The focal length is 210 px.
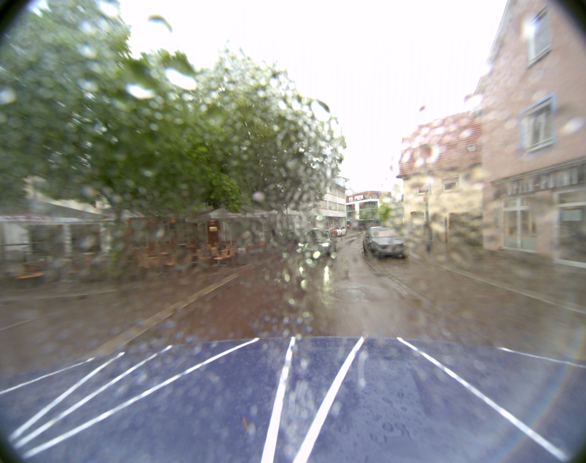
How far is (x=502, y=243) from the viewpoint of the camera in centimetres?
822

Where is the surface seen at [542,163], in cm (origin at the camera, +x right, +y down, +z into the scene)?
(796, -224, 659)

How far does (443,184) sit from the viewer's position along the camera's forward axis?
1703cm

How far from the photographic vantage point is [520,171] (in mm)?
7378

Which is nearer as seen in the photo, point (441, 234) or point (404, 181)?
point (441, 234)

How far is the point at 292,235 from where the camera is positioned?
785 inches

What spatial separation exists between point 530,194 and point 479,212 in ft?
35.5

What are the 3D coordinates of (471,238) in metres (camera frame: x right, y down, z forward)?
(10.47, 0.29, 12.13)

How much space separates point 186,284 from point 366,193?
244 feet

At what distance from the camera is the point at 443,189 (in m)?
17.1

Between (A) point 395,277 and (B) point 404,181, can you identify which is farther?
(B) point 404,181

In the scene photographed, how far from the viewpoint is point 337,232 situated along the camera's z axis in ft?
93.5

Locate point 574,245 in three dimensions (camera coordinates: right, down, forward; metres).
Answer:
(10.03, 0.43, 7.37)

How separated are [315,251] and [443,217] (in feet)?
42.5

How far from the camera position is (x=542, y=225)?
6628 mm

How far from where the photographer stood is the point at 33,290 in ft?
21.2

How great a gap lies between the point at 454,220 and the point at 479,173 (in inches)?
255

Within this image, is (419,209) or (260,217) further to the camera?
(419,209)

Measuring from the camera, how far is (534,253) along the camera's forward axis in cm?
710

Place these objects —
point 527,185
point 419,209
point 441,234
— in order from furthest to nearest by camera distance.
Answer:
point 419,209 → point 441,234 → point 527,185

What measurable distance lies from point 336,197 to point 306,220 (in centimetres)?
953

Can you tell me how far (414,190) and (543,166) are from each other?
1215 cm

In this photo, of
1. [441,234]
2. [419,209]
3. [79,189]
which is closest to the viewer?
[79,189]
